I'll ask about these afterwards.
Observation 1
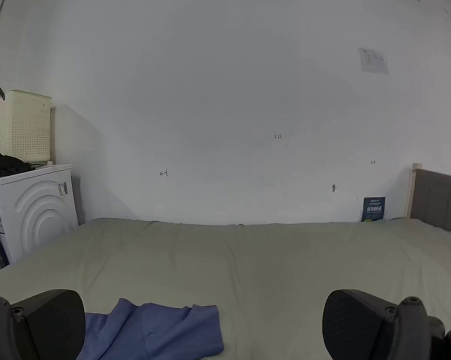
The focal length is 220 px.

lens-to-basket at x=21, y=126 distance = 86.7 cm
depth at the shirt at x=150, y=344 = 35.1 cm
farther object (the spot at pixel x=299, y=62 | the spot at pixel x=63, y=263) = the spot at pixel x=299, y=62
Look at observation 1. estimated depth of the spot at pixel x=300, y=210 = 119.6 cm
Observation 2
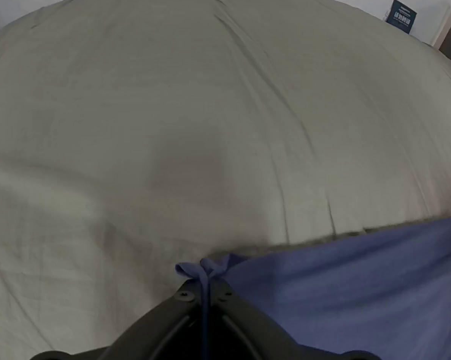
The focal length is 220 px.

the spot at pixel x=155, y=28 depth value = 24.7 cm
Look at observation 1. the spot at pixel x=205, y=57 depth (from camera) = 110.3 cm
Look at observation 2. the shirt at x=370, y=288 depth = 13.4 cm
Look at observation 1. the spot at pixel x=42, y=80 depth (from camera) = 115.3 cm
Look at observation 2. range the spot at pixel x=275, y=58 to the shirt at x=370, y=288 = 25.0 cm
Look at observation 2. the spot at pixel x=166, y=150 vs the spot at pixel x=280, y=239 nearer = the spot at pixel x=280, y=239
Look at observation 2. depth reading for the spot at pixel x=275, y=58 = 22.4 cm
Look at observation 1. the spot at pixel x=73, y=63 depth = 112.9 cm
